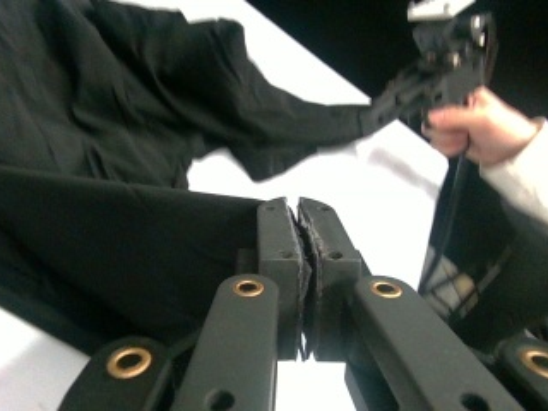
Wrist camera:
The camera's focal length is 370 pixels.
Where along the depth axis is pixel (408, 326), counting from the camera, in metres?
0.062 metres

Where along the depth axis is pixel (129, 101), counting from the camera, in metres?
0.266 metres

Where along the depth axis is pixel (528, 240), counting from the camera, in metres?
0.436 metres

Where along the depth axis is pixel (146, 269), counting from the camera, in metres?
0.155 metres

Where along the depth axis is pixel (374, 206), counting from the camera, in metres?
0.362 metres

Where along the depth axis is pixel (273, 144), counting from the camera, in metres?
0.320 metres

